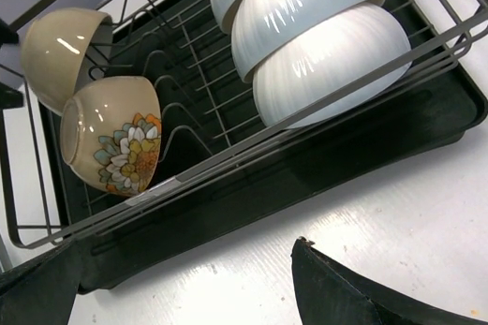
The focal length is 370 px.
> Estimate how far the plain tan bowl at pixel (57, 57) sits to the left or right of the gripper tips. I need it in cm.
Left by 12.4 cm
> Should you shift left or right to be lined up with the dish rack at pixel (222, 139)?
Right
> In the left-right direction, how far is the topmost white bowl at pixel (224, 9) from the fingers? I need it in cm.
Right by 2.5 cm
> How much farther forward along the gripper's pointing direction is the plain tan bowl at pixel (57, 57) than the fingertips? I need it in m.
Around 0.234 m
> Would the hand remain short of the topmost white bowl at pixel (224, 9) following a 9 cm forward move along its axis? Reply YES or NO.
YES
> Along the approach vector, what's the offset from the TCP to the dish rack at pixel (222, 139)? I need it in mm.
Around 216 mm
